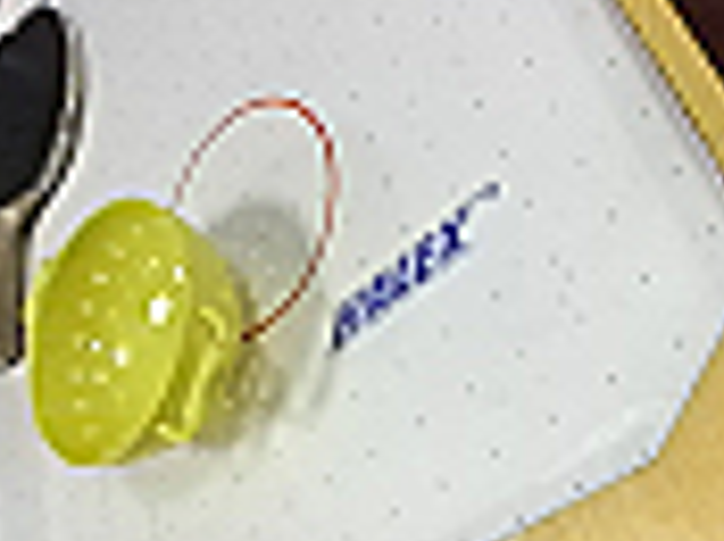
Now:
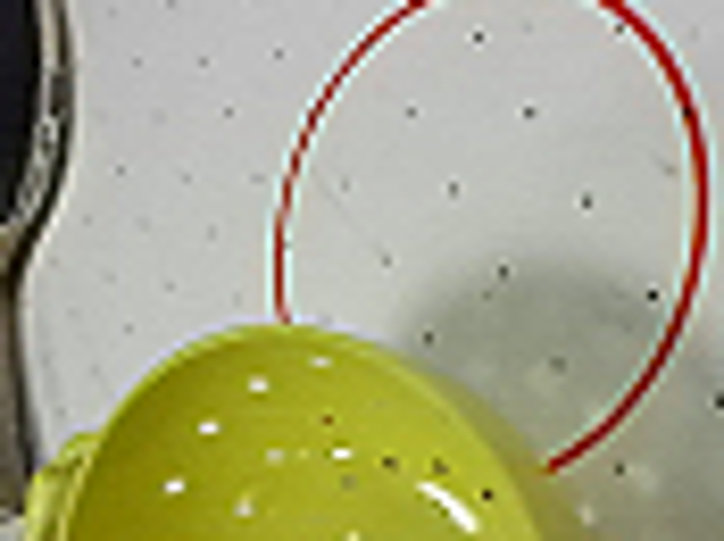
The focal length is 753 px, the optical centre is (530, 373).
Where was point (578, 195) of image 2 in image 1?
[289, 205]
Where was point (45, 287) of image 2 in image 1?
[48, 237]
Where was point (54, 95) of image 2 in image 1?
[69, 122]
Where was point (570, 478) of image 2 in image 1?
[267, 332]
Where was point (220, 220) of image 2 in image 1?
hidden
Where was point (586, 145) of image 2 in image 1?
[296, 183]
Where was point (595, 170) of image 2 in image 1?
[297, 194]
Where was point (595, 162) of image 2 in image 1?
[297, 190]
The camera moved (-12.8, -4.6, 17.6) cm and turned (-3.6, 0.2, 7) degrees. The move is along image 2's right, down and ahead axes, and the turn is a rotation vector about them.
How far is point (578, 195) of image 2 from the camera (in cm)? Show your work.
In image 1: (289, 205)
Lens distortion: small
With the camera's turn undone = (289, 205) rotated by (3.6, -0.2, -7) degrees = (261, 186)
Parallax in x = 261 - 578 = -317 px
Pixels from centre = 261 - 530 = -269 px
Depth = (focal length · move right - pixels from centre · move ahead) / parallax = (753 · (-12.8) - (-269) · 17.6) / (-317) = (-9638.4 - (-4734.4)) / (-317) = -4904 / (-317) = 15.5 cm
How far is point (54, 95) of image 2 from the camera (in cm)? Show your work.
In image 1: (69, 122)
Lens distortion: small
With the camera's turn undone = (69, 122) rotated by (3.6, -0.2, -7) degrees = (25, 128)
Parallax in y = 128 - 95 = 33 px
Pixels from centre = 128 - 373 = -245 px
Depth = (focal length · move down - pixels from centre · move ahead) / parallax = (753 · (-4.6) - (-245) · 17.6) / 33 = (-3463.8 - (-4312)) / 33 = 848.2 / 33 = 25.7 cm
